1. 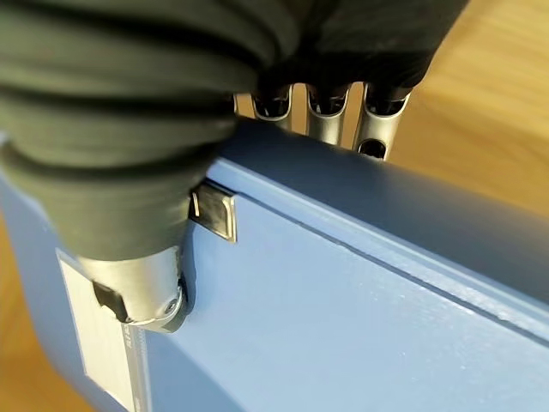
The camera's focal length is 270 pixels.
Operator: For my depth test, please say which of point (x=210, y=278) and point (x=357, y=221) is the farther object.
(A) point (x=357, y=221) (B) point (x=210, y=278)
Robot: (B)
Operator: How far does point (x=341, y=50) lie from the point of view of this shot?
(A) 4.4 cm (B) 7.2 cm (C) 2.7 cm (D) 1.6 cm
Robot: (B)
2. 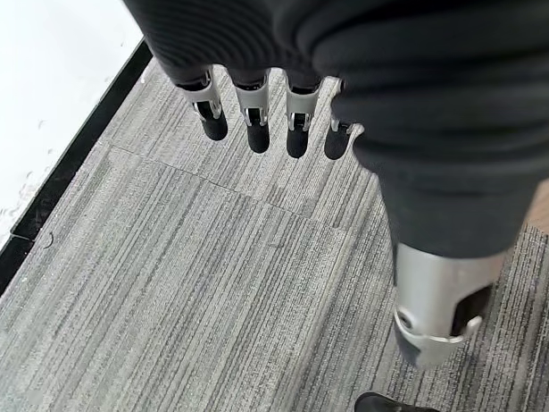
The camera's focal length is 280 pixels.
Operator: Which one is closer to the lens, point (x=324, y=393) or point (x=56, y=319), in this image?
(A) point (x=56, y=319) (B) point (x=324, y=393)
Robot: (B)
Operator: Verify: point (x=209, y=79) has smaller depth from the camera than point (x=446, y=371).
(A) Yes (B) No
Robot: (A)
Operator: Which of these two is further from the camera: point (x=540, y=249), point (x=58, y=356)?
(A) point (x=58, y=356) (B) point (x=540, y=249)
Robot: (A)
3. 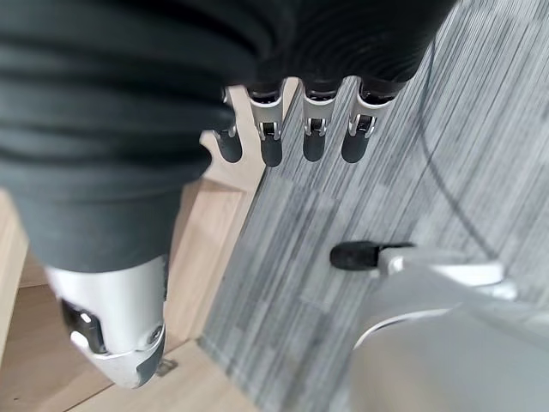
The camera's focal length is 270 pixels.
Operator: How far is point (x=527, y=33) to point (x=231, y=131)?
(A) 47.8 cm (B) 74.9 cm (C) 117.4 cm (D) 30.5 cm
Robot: (B)
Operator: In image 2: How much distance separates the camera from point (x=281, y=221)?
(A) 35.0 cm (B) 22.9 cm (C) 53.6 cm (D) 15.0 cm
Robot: (C)
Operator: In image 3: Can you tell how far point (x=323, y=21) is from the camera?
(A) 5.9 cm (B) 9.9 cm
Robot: (A)
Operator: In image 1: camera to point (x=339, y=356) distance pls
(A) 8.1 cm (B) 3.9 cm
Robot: (A)
